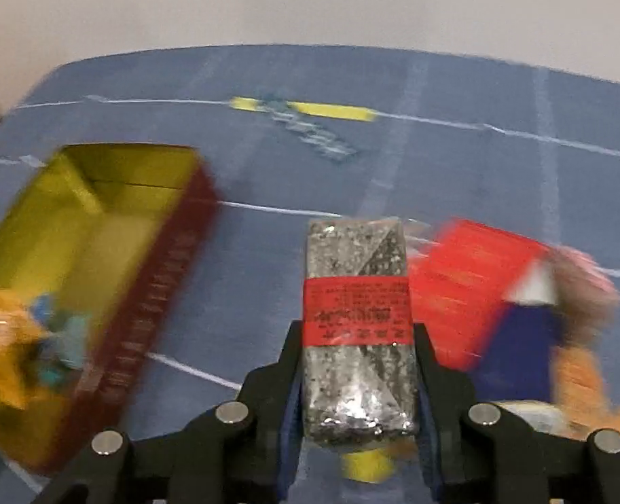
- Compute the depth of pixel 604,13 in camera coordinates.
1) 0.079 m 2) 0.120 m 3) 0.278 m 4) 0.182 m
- 3) 0.278 m
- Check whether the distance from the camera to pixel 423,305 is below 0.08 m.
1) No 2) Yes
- 1) No
